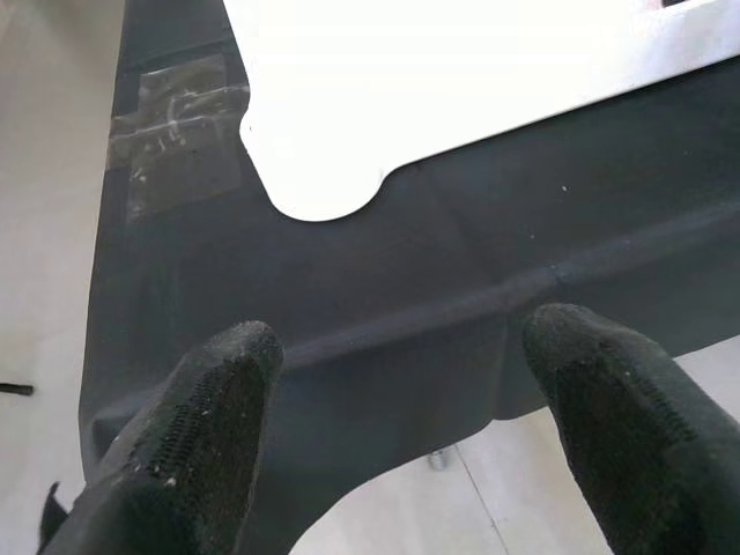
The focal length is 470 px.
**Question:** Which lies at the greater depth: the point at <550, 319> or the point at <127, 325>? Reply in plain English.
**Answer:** Of the point at <550, 319> and the point at <127, 325>, the one with the larger depth is the point at <127, 325>.

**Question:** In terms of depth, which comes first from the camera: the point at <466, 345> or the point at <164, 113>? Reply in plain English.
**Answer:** In the depth comparison of the point at <466, 345> and the point at <164, 113>, the closer one is the point at <466, 345>.

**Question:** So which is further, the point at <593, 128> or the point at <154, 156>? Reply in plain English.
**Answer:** Comparing the point at <593, 128> with the point at <154, 156>, the object at greater depth is the point at <154, 156>.

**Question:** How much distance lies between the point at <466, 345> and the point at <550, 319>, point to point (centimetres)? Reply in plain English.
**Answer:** The point at <466, 345> and the point at <550, 319> are 12 cm apart.

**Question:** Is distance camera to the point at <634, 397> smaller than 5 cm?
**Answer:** No

